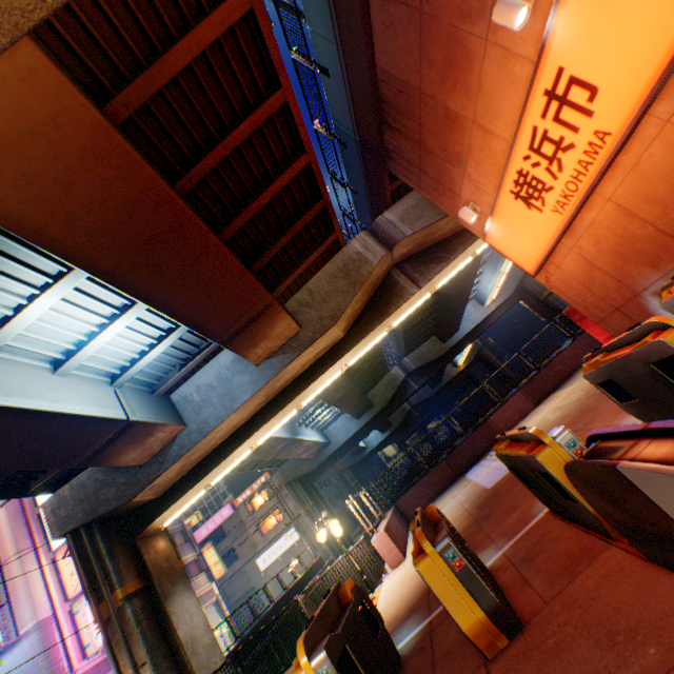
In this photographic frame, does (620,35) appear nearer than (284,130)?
Yes

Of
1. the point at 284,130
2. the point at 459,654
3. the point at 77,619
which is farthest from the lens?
the point at 77,619

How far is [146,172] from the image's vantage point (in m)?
5.45

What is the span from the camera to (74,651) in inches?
787

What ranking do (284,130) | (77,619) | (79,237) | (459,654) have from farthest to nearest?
(77,619) → (284,130) → (79,237) → (459,654)

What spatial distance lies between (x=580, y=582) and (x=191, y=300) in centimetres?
820

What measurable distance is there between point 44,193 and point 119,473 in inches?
423

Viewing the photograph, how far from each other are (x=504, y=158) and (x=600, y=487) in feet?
21.7

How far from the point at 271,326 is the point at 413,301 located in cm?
608

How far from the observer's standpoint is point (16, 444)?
25.4ft

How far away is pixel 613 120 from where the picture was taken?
471cm

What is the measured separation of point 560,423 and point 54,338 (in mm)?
13079

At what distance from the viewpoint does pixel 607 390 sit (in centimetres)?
525

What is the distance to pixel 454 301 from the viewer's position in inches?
959

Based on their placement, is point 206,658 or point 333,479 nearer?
point 206,658

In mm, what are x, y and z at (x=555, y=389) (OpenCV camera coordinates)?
(9554, 2279, 14734)

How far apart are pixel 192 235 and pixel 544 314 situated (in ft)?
118

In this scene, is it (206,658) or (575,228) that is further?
(206,658)

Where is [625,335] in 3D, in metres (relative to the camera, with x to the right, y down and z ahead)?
(3.76, -0.02, 4.40)

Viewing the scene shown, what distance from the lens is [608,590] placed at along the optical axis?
9.57ft

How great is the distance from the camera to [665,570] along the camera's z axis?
2.65 metres

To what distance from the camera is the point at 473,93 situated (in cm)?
644

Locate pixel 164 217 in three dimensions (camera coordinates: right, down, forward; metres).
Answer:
(-3.15, -2.19, 6.17)
